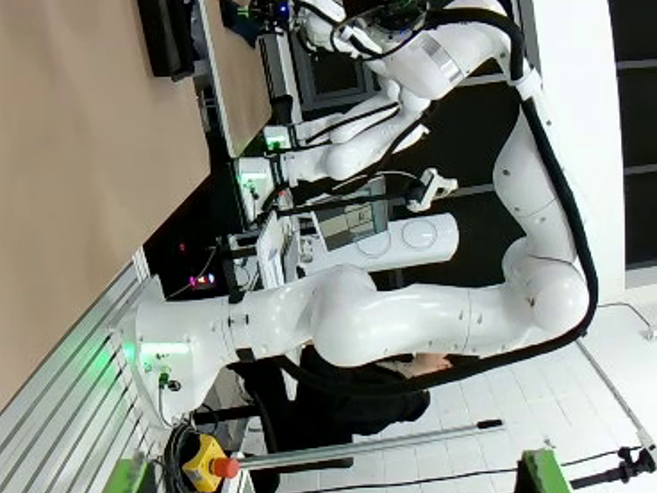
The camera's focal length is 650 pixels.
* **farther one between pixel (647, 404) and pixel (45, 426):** Pixel (647, 404).
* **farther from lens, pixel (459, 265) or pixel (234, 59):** Pixel (459, 265).
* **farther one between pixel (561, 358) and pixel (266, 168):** Pixel (561, 358).
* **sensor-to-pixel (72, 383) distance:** 0.78 metres.
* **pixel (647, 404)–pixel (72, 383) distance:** 3.98 metres.
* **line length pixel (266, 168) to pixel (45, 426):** 1.61 metres.
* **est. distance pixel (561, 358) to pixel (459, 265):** 1.32 metres.
